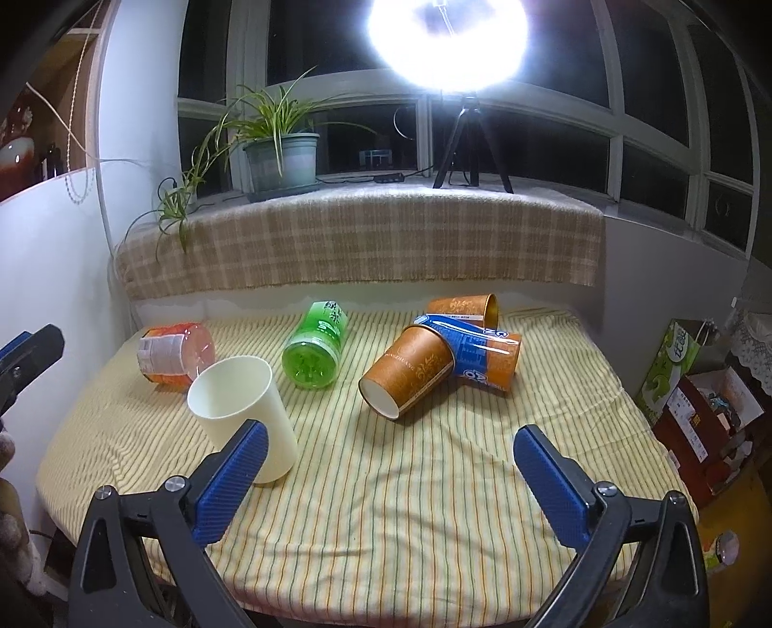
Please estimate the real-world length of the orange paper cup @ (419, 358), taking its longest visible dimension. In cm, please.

Roughly 10.1 centimeters.

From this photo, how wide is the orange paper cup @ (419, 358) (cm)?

Roughly 5.7 centimeters.

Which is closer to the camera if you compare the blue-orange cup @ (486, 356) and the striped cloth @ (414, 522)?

The striped cloth.

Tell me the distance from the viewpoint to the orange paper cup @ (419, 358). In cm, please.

Roughly 28.5 centimeters.

